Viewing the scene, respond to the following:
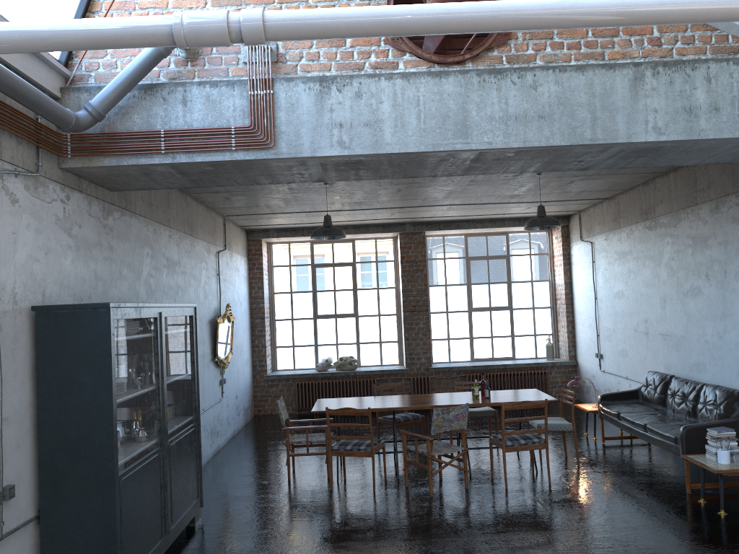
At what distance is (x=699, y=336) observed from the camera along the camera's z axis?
842cm

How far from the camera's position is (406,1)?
5.69 meters

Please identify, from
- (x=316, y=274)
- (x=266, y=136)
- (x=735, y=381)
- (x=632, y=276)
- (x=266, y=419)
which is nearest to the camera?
(x=266, y=136)

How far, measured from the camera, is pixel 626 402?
9.39 meters

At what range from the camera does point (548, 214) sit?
13.2 metres

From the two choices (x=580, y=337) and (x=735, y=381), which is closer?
(x=735, y=381)

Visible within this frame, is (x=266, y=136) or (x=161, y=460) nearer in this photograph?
(x=266, y=136)

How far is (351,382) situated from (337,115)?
8715mm

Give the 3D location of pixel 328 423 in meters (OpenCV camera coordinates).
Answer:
(-0.49, 1.76, 7.69)

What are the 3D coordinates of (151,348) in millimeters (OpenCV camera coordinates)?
(-1903, 622, 5598)

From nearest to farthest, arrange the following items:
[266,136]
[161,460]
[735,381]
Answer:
[266,136] → [161,460] → [735,381]

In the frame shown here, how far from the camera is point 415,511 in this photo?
22.1ft

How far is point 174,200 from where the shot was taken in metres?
8.40

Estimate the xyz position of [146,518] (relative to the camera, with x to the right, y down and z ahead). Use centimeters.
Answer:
(-182, 197, 521)

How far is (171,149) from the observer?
5.23 meters

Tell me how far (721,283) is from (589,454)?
9.33 ft

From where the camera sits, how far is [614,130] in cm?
525

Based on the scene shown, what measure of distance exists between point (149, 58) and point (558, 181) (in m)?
6.37

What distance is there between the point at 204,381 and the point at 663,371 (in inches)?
268

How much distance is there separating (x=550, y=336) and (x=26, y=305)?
36.9ft

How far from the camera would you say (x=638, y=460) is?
836 cm

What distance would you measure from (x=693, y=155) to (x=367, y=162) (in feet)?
9.86

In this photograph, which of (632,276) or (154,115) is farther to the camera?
(632,276)
